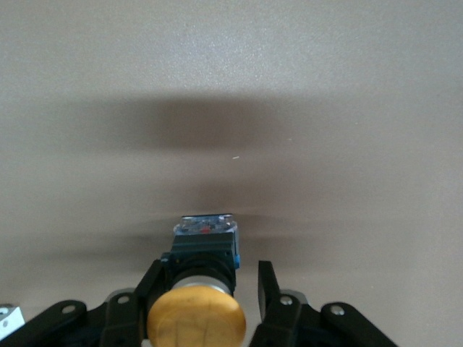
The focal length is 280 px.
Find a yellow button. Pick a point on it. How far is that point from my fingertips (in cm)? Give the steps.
Where the fingertips would meet: at (214, 276), depth ~ 16.4 cm
Yellow button: at (197, 318), depth ~ 10.3 cm
Forward = object depth - fingertip depth = 10.3 - 16.4 = -6.1 cm
Right of the fingertips ~ -0.3 cm
Down from the fingertips ~ -0.6 cm
Total distance = sqrt(forward**2 + right**2 + down**2) = sqrt((-6.1)**2 + (-0.3)**2 + (-0.6)**2) = 6.1 cm
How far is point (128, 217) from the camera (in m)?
0.18
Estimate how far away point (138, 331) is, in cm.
9.1
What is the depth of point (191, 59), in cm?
15.3
